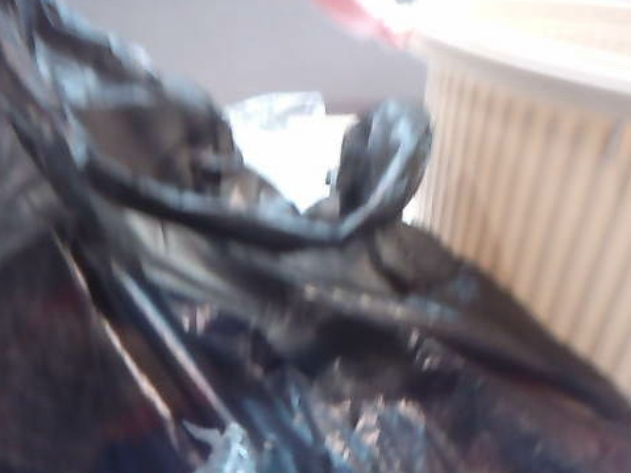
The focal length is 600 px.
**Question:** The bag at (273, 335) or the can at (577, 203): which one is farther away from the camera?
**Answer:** I'd go with the can.

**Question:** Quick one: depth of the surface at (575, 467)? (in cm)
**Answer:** I'd say 17.9 centimetres.

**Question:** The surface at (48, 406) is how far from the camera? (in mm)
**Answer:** Around 154 millimetres.

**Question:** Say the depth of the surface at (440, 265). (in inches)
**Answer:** Roughly 9.2 inches.

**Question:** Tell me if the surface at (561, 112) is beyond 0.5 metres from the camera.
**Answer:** no

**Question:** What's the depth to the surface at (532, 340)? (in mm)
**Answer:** The depth is 215 millimetres.

